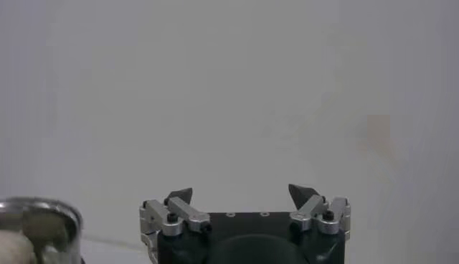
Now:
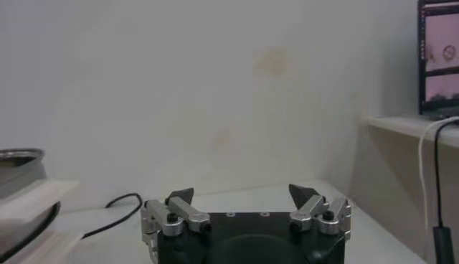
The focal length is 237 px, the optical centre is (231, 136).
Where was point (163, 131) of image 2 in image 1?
[222, 187]
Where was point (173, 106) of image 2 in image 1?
[238, 163]
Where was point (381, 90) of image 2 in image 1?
out of view
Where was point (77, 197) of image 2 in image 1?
[127, 232]
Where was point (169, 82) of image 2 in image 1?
[238, 136]
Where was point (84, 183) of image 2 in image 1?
[136, 220]
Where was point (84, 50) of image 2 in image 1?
[159, 91]
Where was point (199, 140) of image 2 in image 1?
[260, 206]
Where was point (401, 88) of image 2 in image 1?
out of view
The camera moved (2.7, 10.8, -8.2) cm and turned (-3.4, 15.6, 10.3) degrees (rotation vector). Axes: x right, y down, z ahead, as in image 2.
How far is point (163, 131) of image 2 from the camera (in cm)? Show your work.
In image 1: (222, 187)
Lens distortion: small
Corrected for the turn = (222, 187) rotated by (3.4, -15.6, -10.3) degrees = (164, 181)
Disparity in y = 181 - 131 = 50 px
Pixels from centre = 181 - 136 = 45 px
Depth = (focal length × move down - pixels from centre × move ahead) / disparity = (237 × 10.8 - 45 × (-8.2)) / 50 = (2559.6 - (-369)) / 50 = 2928.6 / 50 = 58.6 cm
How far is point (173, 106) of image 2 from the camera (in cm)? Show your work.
In image 1: (238, 163)
Lens distortion: small
Corrected for the turn = (238, 163) rotated by (3.4, -15.6, -10.3) degrees = (176, 154)
Disparity in y = 154 - 106 = 48 px
Pixels from centre = 154 - 136 = 18 px
Depth = (focal length × move down - pixels from centre × move ahead) / disparity = (237 × 10.8 - 18 × (-8.2)) / 48 = (2559.6 - (-147.6)) / 48 = 2707.2 / 48 = 56.4 cm
